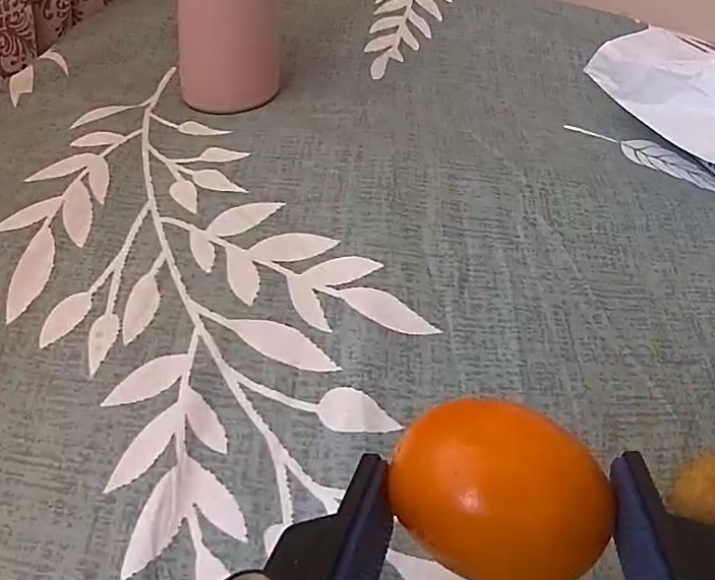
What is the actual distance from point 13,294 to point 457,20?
378 mm

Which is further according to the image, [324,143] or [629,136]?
[629,136]

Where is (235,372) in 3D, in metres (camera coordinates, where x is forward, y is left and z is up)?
(0.222, 0.045, -0.029)

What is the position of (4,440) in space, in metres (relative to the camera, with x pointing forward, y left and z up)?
(0.191, 0.127, -0.050)

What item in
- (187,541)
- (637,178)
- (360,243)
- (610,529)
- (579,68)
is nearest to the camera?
(610,529)

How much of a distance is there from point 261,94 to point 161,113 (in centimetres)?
6.4

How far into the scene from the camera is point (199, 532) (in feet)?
0.57

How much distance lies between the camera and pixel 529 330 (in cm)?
24.3

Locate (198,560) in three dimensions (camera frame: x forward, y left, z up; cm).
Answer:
(16.8, 5.0, -7.7)

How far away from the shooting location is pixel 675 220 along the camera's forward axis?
30.1 centimetres

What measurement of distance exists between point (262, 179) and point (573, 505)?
242mm

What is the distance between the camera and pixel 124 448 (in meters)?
0.20

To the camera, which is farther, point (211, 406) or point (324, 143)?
point (324, 143)

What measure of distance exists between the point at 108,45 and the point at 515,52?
1.014ft

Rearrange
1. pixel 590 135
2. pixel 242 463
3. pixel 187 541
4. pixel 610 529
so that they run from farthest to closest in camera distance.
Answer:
1. pixel 590 135
2. pixel 242 463
3. pixel 187 541
4. pixel 610 529

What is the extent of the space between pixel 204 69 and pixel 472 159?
169 mm

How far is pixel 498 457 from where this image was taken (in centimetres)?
10.4

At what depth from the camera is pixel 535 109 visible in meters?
0.39

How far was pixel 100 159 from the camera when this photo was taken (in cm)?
30.8

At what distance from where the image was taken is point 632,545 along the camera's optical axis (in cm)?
9.2

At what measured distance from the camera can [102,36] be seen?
1.408 ft

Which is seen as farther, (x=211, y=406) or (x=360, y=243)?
(x=360, y=243)
